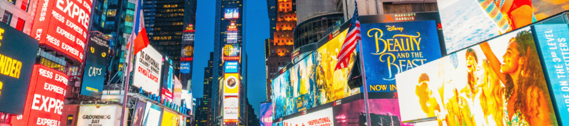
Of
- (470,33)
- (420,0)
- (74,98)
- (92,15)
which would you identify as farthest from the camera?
(92,15)

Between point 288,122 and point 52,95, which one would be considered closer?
point 52,95

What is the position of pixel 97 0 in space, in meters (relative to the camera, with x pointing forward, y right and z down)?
(60.01, -33.77, -11.42)

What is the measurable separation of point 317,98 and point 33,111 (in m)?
29.8

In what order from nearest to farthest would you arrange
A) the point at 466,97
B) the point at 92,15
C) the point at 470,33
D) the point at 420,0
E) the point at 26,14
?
the point at 466,97
the point at 470,33
the point at 26,14
the point at 420,0
the point at 92,15

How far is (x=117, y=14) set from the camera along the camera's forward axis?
2648 inches

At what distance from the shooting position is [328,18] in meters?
57.2

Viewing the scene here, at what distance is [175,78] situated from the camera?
63.5m

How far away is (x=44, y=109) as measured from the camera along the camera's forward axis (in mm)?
26554

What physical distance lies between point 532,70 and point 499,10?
5966mm

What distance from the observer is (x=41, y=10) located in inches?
1018

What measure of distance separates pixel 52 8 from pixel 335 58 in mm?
27955

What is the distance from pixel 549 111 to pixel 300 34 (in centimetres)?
4601

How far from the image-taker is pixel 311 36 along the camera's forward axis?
57061 mm

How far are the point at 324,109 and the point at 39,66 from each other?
95.8 feet

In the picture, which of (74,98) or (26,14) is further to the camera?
(74,98)

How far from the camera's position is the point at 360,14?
4283 cm

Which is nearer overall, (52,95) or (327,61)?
(52,95)

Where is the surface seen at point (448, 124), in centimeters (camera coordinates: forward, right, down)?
(2025, 844, 327)

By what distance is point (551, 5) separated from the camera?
726 inches

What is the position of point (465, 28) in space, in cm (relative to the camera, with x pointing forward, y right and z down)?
(2235, 1022, -198)

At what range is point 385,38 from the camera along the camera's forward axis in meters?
37.9

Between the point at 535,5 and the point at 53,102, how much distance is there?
109ft
